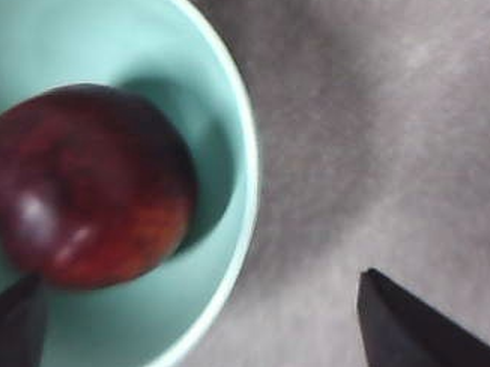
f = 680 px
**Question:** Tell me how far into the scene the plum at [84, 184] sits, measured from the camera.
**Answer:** 7.0 in

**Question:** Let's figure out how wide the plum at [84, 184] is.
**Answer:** 2.3 in

